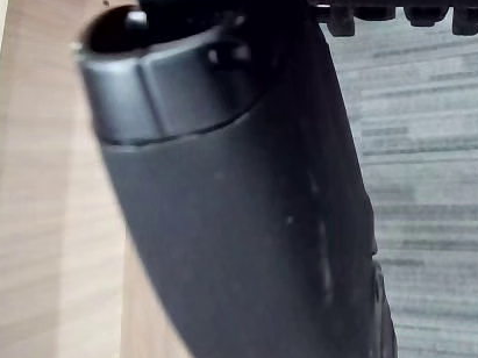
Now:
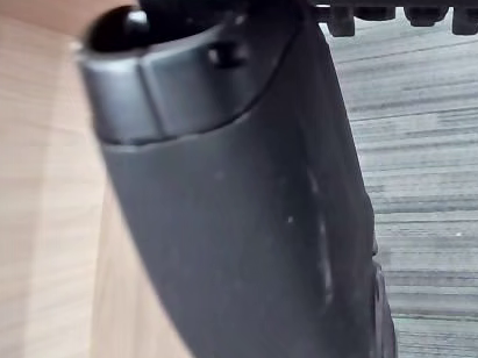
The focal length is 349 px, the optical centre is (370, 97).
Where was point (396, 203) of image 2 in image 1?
[420, 144]
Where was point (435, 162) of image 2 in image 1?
[460, 103]
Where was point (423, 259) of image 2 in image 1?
[448, 196]
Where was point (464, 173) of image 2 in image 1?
out of view
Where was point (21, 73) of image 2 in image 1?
[51, 17]
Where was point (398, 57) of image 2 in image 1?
hidden
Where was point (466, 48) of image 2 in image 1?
out of view
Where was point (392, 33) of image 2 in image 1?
out of view
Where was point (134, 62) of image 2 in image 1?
on the gripper
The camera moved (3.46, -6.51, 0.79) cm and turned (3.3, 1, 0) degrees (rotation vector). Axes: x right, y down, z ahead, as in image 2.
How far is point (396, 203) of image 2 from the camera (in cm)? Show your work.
In image 1: (420, 144)
Lens distortion: small
With the camera's turn undone = (420, 144) rotated by (-3.3, -1, 0) degrees = (414, 165)
Parallax in y = 165 - 203 = -38 px
Pixels from centre = 165 - 97 = 68 px
Depth = (focal length × move down - pixels from centre × move ahead) / parallax = (349 × (-6.51) - 68 × 0.79) / (-38) = (-2271.99 - 53.72) / (-38) = -2325.71 / (-38) = 61.2 cm
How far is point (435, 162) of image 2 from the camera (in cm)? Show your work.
In image 1: (460, 103)
Lens distortion: small
With the camera's turn undone = (460, 103) rotated by (-3.3, -1, 0) degrees = (454, 123)
Parallax in y = 123 - 162 = -39 px
Pixels from centre = 123 - 97 = 26 px
Depth = (focal length × move down - pixels from centre × move ahead) / parallax = (349 × (-6.51) - 26 × 0.79) / (-39) = (-2271.99 - 20.54) / (-39) = -2292.53 / (-39) = 58.8 cm
